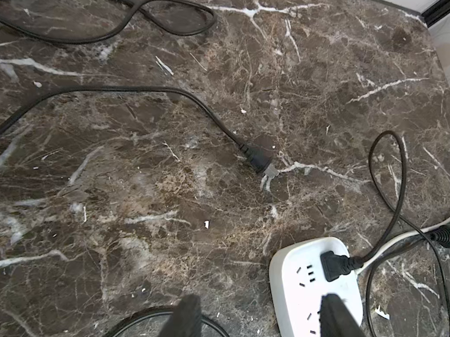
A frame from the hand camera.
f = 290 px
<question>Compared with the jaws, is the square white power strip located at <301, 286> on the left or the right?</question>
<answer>right</answer>
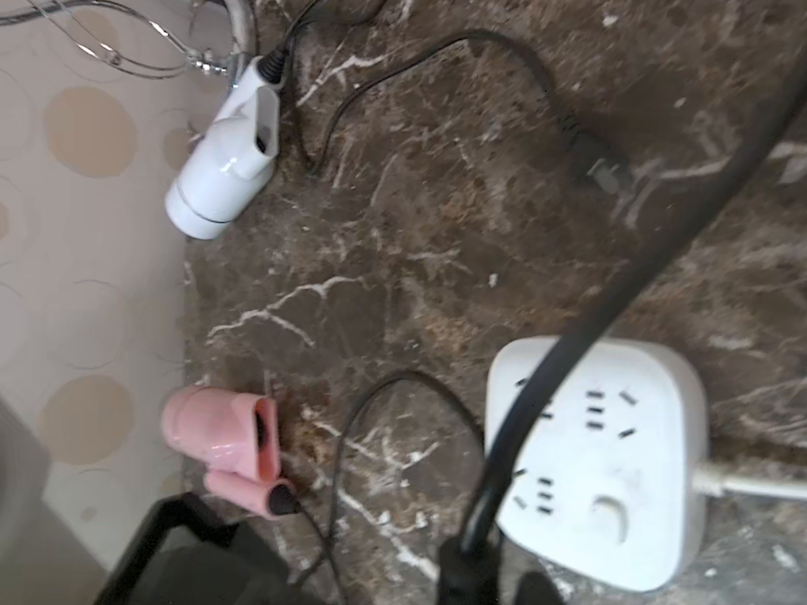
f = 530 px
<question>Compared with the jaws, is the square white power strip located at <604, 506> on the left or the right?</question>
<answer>right</answer>
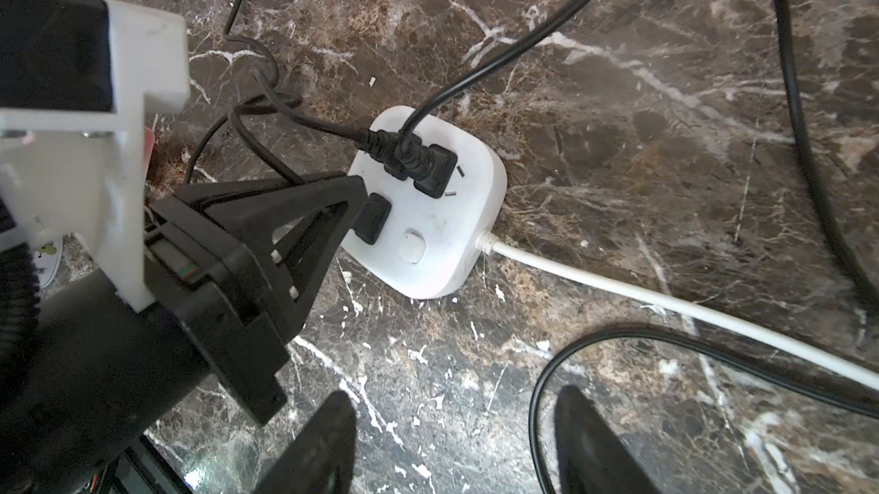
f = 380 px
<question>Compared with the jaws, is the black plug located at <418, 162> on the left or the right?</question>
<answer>left</answer>
